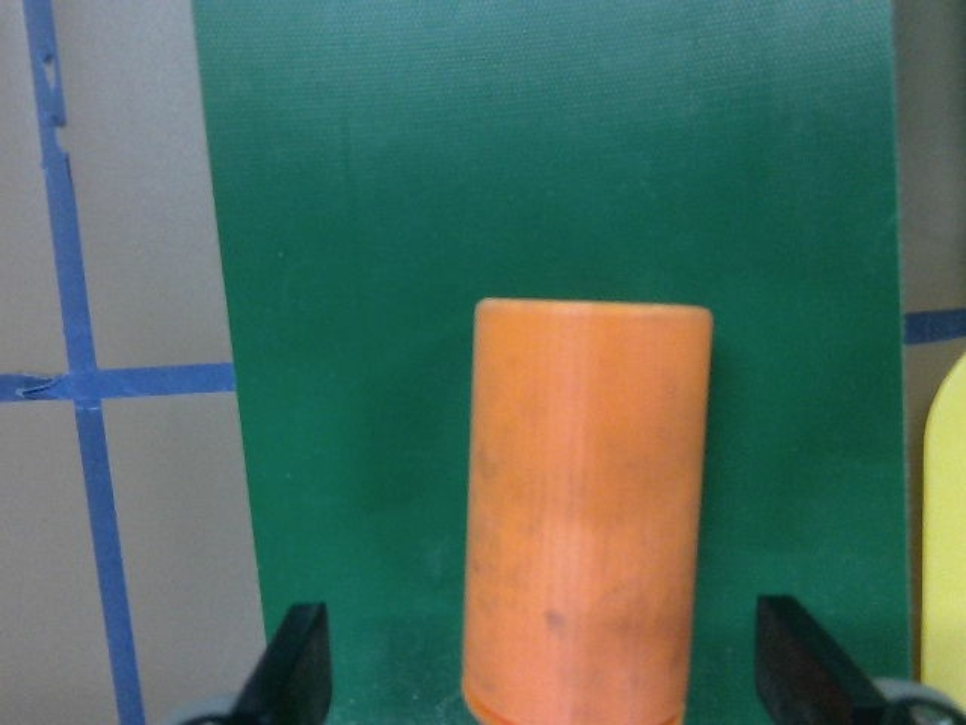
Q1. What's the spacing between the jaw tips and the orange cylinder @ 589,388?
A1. Something like 6.5 cm.

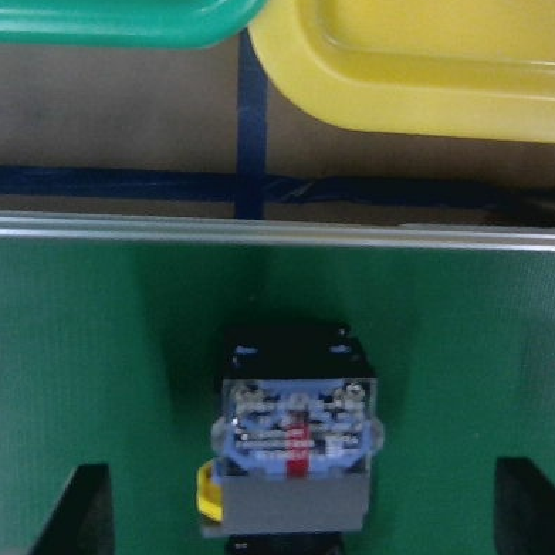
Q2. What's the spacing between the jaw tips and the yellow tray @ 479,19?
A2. Something like 15.4 cm.

